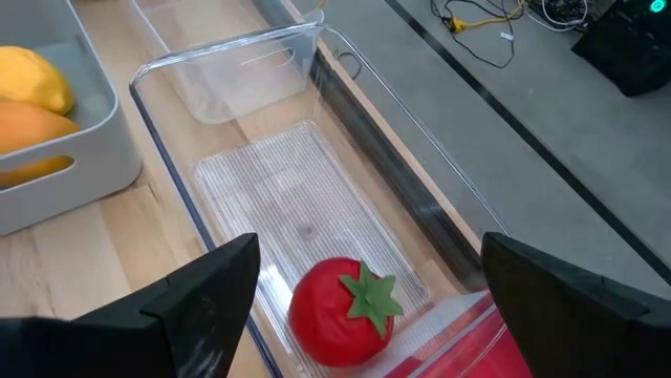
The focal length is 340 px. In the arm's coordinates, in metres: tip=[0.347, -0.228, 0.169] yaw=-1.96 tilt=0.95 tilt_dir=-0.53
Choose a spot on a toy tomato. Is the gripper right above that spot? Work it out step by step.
Toy tomato: pixel (343, 309)
Where the gripper would land: (321, 320)
Error right in the picture ≈ 0.012 m
Error up in the picture ≈ 0.007 m
Picture right, in the arm's axes = (cos(yaw), sin(yaw)) = (cos(-1.96), sin(-1.96)) = (-0.379, -0.925)
Picture up, in the arm's axes = (-sin(yaw), cos(yaw)) = (0.925, -0.379)
Move = error right × picture right + error up × picture up = 0.012 × (-0.379, -0.925) + 0.007 × (0.925, -0.379) = (0.002, -0.014) m
Target = tip + move = (0.347, -0.228) + (0.002, -0.014) = (0.349, -0.242) m
Length of the move = √(0.002² + (-0.014)²) = 0.014 m
Lined up (within 0.02 m)? 0.014 < 0.02, so yes
